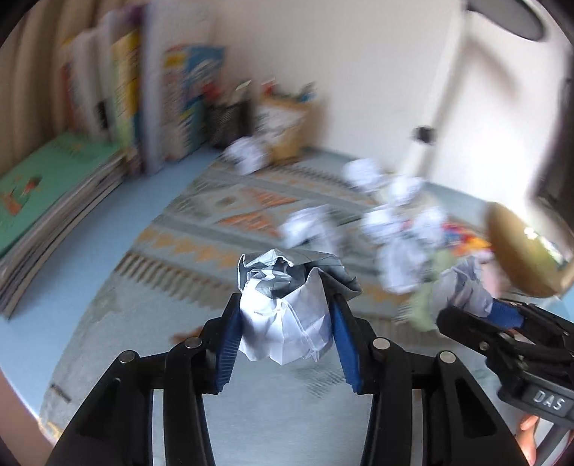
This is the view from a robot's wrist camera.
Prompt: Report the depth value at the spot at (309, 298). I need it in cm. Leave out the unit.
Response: 9.1

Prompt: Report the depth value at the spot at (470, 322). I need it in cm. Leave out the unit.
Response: 8.8

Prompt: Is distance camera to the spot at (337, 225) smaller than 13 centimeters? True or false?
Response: false

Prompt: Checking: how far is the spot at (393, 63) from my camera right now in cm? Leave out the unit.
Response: 31.9

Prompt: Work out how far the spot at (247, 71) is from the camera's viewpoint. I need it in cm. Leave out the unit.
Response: 37.7

